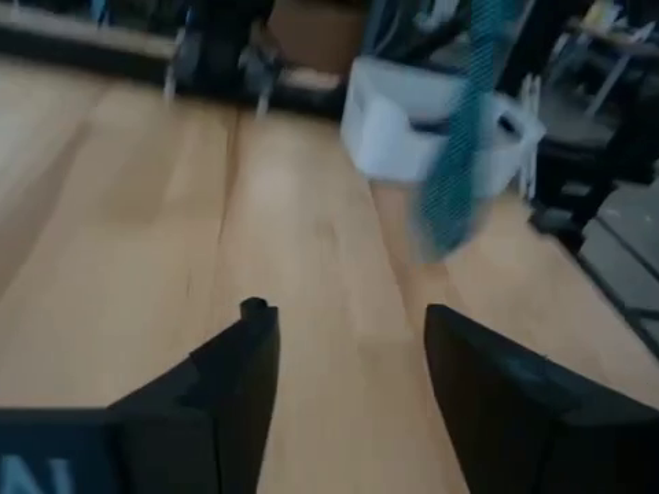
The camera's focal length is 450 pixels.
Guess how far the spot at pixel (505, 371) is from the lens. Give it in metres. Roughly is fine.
0.07 m
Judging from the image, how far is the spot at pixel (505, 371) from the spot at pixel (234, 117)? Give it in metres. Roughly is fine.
0.48 m
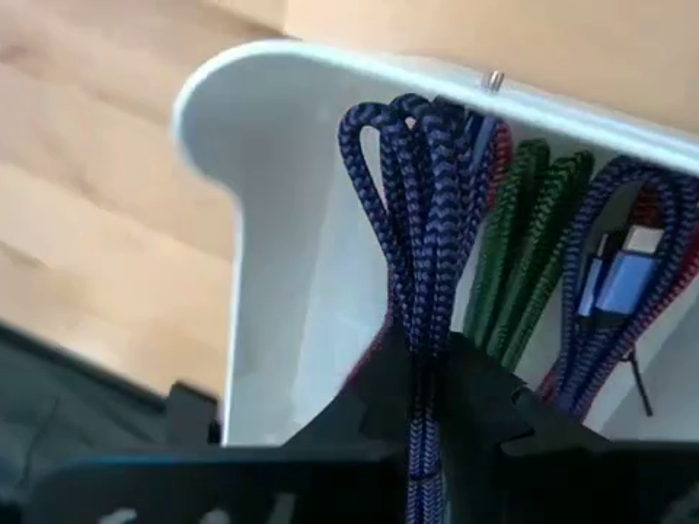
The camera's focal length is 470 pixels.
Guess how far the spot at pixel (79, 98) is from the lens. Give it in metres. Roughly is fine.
0.18 m
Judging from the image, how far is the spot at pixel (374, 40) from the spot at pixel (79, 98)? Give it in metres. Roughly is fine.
0.12 m
